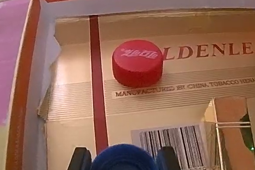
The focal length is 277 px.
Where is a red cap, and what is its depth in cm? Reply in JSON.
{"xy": [137, 62], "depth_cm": 15.2}
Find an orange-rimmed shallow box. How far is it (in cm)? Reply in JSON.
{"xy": [21, 85], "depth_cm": 13.0}
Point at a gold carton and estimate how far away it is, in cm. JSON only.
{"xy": [232, 148], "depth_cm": 11.3}
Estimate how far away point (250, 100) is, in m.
0.148
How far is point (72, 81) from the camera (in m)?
0.160
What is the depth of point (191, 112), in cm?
14.5
